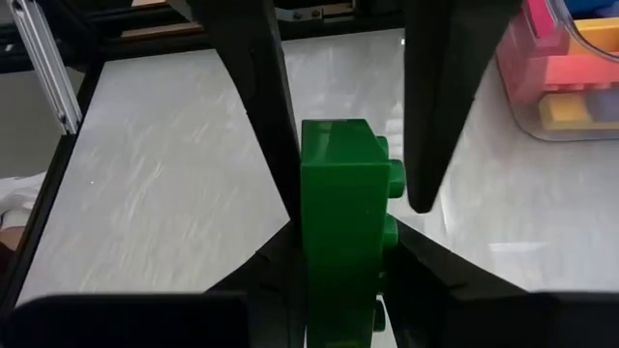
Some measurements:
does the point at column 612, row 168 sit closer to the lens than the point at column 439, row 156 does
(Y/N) N.
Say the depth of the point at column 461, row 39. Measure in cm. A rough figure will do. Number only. 7
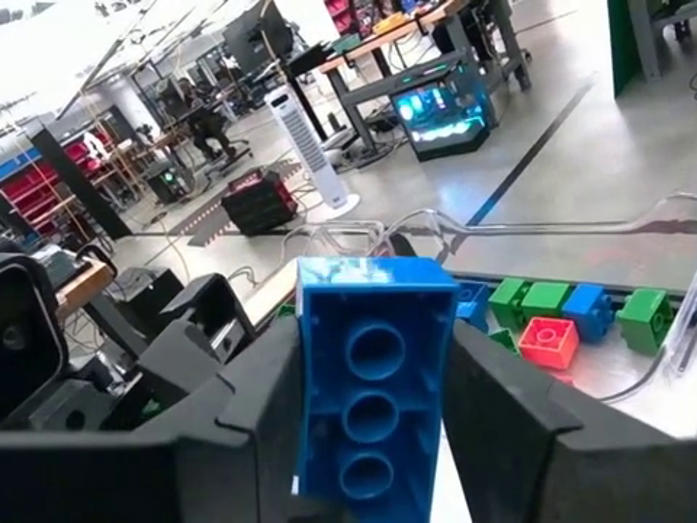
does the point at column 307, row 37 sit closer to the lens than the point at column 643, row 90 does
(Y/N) N.
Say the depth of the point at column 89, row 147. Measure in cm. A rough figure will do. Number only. 474
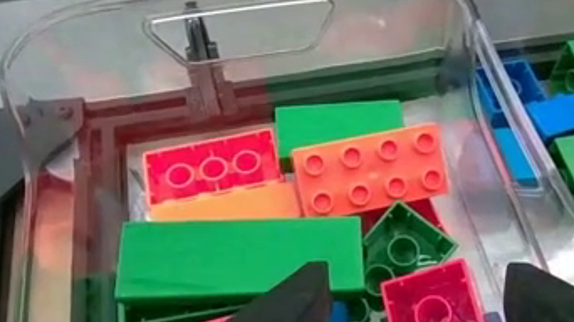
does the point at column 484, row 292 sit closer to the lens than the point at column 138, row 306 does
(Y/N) N.
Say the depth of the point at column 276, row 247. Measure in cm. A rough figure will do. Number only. 20
